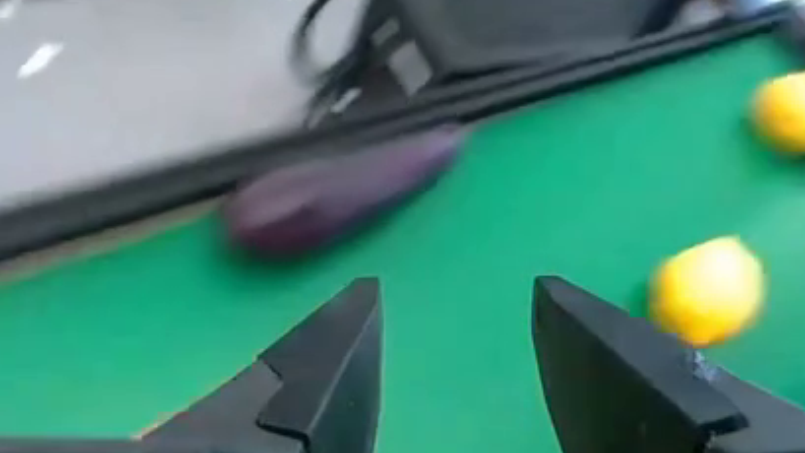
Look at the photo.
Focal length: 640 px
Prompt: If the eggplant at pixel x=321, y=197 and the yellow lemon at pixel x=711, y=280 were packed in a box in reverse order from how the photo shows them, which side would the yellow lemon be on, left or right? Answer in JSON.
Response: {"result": "left"}

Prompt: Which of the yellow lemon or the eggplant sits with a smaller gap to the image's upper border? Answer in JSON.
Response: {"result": "the eggplant"}

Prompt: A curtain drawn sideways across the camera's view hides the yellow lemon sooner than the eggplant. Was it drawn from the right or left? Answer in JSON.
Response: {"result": "right"}

